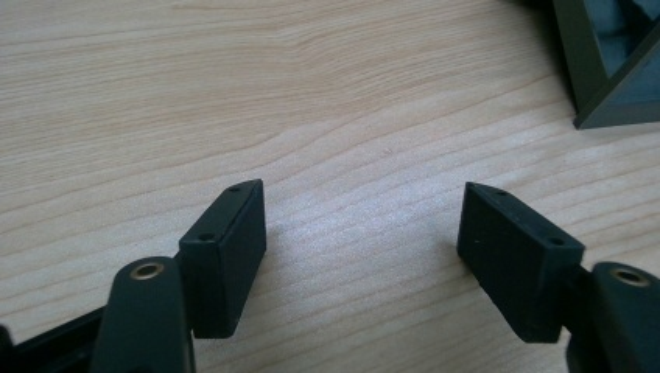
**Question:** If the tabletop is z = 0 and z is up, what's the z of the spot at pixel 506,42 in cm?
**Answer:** 0.0

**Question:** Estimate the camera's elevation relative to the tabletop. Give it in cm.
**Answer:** 10.9

